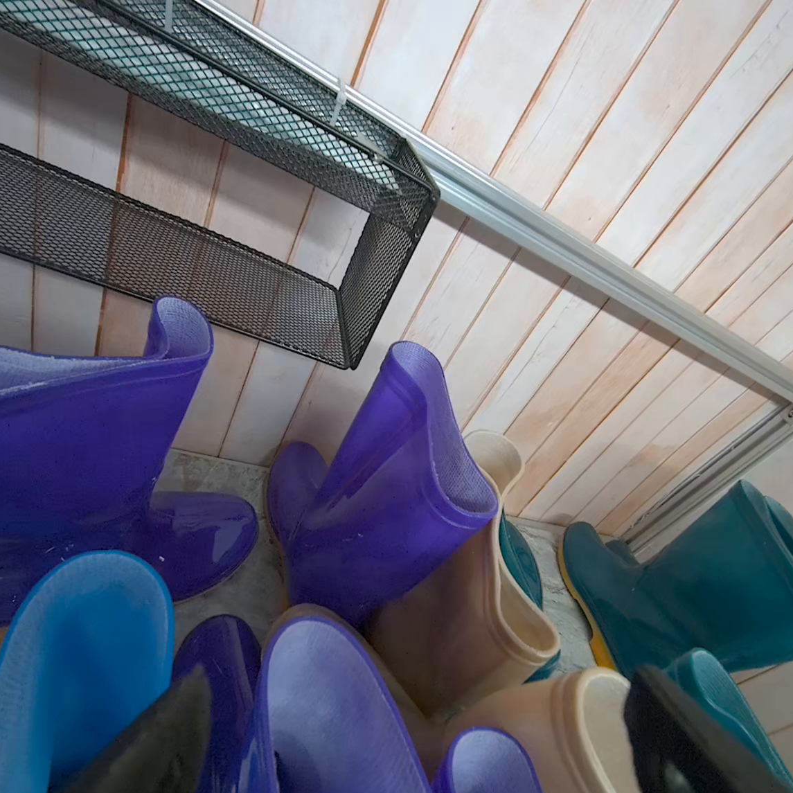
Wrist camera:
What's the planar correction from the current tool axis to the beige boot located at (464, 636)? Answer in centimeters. Right: 2.9 cm, down: 15.9 cm
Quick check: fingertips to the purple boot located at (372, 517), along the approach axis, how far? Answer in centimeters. 20.6 cm
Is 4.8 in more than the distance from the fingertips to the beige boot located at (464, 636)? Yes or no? No
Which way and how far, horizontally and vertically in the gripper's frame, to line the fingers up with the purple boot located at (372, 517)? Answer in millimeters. Left: 33 mm, down: 117 mm
